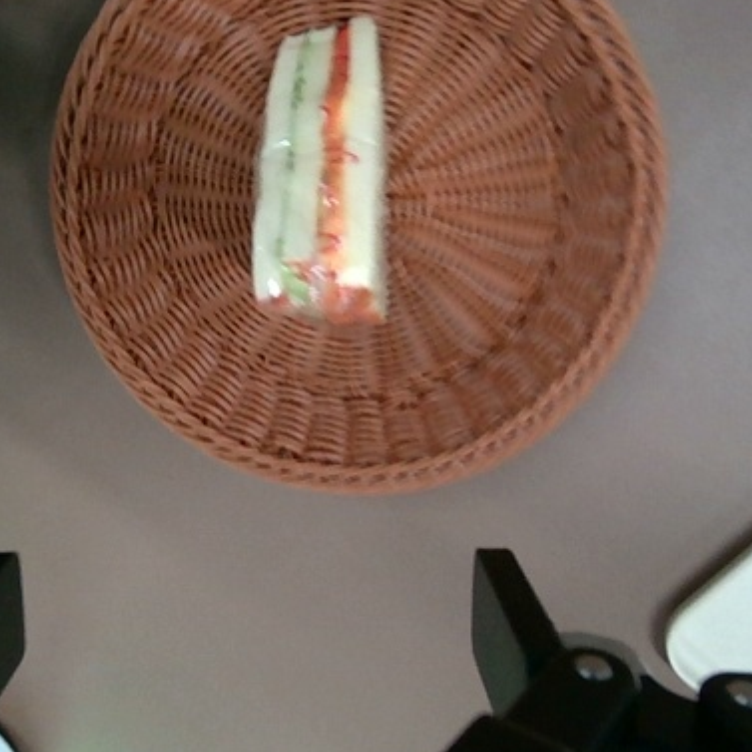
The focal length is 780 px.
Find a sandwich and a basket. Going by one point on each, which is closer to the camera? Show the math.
Sandwich: pixel (326, 170), depth ≈ 32.7 cm
Basket: pixel (543, 118), depth ≈ 39.4 cm
Depths: 32.7 < 39.4
Closer: sandwich
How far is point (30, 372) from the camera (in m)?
0.47
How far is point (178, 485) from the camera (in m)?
0.48
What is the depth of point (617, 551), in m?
0.46
